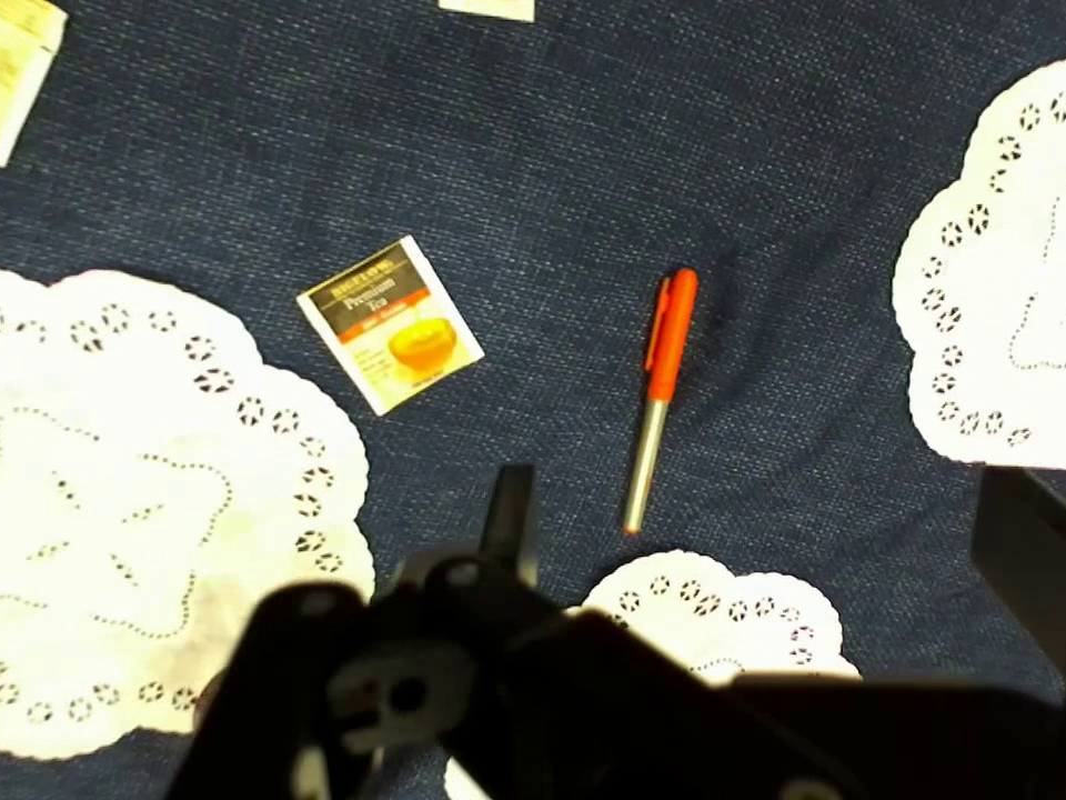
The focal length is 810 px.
**Question:** The tea packet at (x=391, y=326) less wide than 39 mm? (yes/no)
**Answer:** No.

**Question:** From this vantage point, how far off is the tea packet at (x=391, y=326)?
**Answer:** ~360 mm.

